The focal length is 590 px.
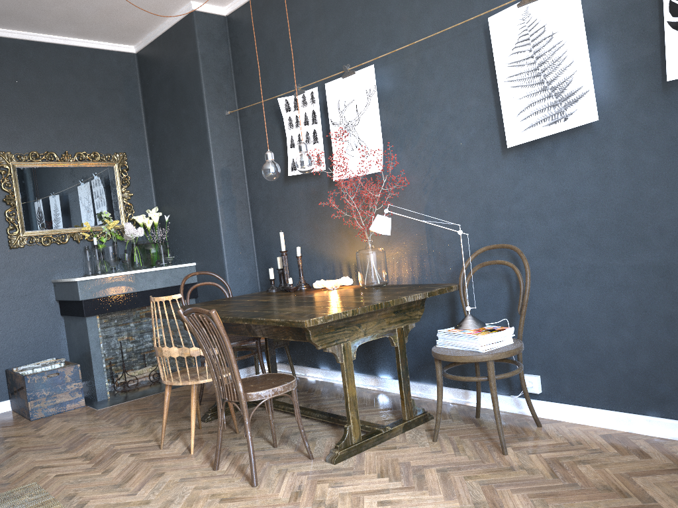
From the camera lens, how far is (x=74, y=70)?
16.6 ft

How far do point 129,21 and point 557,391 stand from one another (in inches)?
168

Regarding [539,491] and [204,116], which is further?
[204,116]

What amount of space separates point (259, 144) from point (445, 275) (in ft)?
6.62

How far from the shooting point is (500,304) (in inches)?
126

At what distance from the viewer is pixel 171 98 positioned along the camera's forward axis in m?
5.02

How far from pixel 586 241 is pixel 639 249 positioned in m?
0.25

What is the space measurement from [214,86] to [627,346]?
3.55 metres

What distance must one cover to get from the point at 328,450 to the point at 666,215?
1899 millimetres

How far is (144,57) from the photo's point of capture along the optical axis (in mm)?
5307

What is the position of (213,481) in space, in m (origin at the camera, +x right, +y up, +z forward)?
(-0.58, -1.01, 2.71)

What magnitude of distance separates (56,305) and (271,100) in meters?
2.46

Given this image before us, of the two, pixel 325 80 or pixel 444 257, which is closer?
pixel 444 257

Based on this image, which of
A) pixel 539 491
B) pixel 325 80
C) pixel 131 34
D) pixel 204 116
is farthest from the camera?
pixel 131 34

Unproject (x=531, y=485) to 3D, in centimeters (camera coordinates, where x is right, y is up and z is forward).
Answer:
(75, -87, 230)

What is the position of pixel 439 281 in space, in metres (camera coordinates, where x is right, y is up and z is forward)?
(0.60, -0.11, 3.49)

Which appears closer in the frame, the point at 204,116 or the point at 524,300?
the point at 524,300

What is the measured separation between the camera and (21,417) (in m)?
4.32

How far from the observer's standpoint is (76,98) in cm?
505

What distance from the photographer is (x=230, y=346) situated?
258 centimetres

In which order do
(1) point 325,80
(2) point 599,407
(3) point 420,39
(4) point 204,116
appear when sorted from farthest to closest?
(4) point 204,116 > (1) point 325,80 > (3) point 420,39 > (2) point 599,407

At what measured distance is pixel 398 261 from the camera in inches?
146

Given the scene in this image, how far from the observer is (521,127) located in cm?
288
